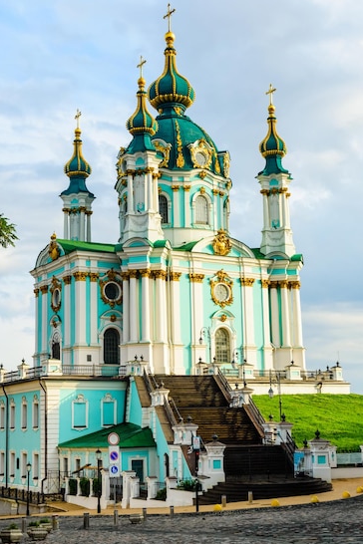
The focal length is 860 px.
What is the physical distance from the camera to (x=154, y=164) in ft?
164

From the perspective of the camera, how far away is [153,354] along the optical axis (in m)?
47.6

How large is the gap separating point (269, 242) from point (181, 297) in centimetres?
837

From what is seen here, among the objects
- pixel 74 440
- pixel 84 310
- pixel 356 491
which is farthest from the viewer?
pixel 84 310

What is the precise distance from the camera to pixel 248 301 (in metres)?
52.8

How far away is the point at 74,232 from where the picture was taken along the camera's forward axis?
5803cm

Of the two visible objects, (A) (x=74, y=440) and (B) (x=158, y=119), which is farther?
(B) (x=158, y=119)

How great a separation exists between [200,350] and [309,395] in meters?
6.74

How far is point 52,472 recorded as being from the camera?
39.4 meters

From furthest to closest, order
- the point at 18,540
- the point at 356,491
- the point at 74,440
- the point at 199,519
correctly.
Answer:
the point at 74,440 > the point at 356,491 > the point at 199,519 > the point at 18,540

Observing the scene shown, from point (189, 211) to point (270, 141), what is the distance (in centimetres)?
771

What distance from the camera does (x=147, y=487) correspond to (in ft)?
110

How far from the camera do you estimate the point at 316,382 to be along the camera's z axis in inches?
1963

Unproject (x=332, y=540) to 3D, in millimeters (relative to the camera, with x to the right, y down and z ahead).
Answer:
(2986, 5311, 17027)

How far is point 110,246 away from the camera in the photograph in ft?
169

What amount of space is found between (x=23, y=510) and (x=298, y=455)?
13.3 meters

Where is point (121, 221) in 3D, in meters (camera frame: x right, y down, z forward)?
(-3.86, -3.22, 55.03)

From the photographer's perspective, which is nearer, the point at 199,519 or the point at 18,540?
the point at 18,540

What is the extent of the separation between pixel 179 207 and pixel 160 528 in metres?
33.2

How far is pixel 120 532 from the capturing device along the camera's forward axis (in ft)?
70.3

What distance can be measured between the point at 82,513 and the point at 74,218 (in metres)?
29.6

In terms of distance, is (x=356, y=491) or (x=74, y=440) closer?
(x=356, y=491)

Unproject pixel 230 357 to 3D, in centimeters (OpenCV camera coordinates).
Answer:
(296, 511, 5162)
